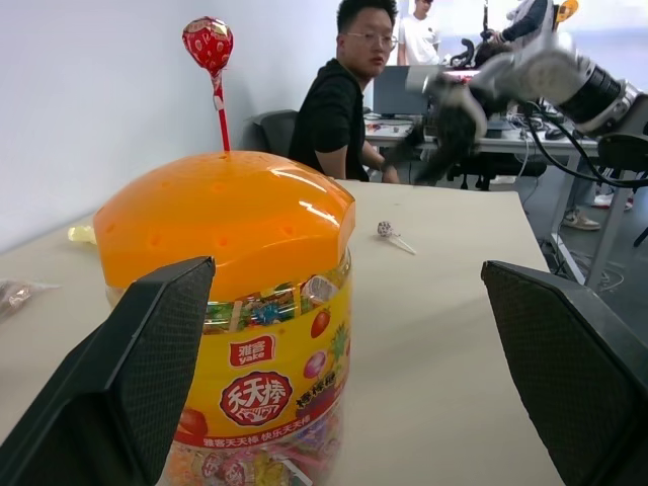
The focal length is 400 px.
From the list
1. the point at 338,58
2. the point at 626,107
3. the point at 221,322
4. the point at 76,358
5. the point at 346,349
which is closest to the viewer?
the point at 76,358

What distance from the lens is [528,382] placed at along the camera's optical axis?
0.08m

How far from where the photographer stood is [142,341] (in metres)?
0.06

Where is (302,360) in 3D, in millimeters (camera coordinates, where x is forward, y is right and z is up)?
(183, -10, -54)

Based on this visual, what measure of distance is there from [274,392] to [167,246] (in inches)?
3.21

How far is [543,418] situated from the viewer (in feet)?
0.25

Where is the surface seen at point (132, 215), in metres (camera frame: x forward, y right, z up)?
(0.170, -0.082, 0.012)

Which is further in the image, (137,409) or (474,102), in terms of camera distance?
(474,102)

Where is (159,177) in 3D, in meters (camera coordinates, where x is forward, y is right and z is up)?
(0.189, -0.078, 0.031)

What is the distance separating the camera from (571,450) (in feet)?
0.22

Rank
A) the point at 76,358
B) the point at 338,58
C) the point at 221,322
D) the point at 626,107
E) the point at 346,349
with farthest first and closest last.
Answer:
1. the point at 338,58
2. the point at 626,107
3. the point at 346,349
4. the point at 221,322
5. the point at 76,358

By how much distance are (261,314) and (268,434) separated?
6.9 cm

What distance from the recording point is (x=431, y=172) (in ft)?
1.43

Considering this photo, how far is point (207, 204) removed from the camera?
165mm

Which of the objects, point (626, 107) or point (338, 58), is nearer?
point (626, 107)

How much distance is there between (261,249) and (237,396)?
70 millimetres

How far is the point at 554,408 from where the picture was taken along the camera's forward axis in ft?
0.24

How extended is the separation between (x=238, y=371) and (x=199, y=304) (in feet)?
0.29

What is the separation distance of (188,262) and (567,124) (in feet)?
1.78

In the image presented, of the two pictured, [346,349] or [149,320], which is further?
[346,349]

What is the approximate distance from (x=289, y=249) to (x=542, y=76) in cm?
35.5

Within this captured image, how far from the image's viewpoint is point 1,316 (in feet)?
1.36

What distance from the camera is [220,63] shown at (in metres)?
0.22
